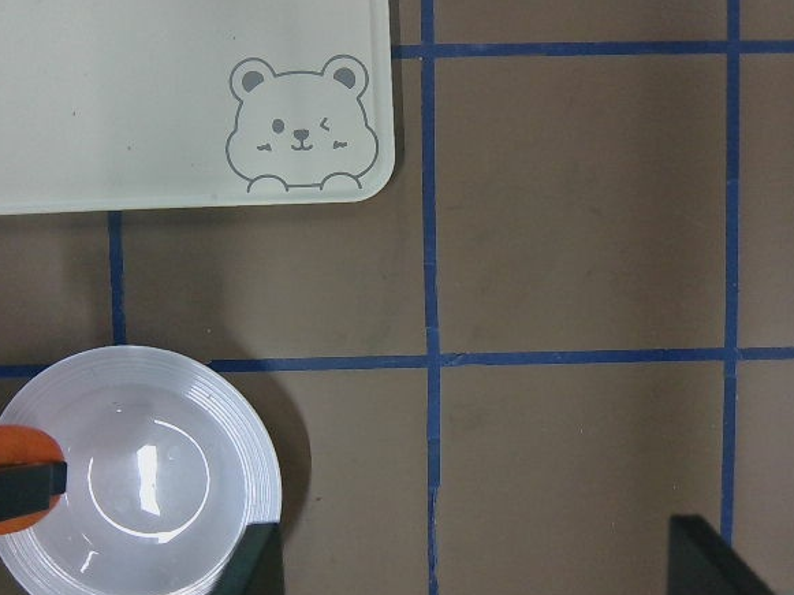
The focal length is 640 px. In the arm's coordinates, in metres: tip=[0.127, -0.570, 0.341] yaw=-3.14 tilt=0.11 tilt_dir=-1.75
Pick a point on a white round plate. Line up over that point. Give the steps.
White round plate: at (170, 454)
Where the gripper would land: (432, 374)
Gap right in the image ≈ -0.209 m
Gap up in the image ≈ -0.060 m
Image right, in the arm's axes = (cos(yaw), sin(yaw)) = (cos(-3.14), sin(-3.14)) = (-1.000, -0.002)
Image up, in the arm's axes = (-sin(yaw), cos(yaw)) = (0.002, -1.000)
Move = gap right × image right + gap up × image up = -0.209 × (-1.000, -0.002) + (-0.060) × (0.002, -1.000) = (0.209, 0.060) m
Target = tip + move = (0.127, -0.570) + (0.209, 0.060) = (0.336, -0.510) m
Length of the move = √(0.209² + 0.060²) = 0.217 m
Lined up to begin with (within 0.02 m)? 0.217 ≥ 0.02, so no
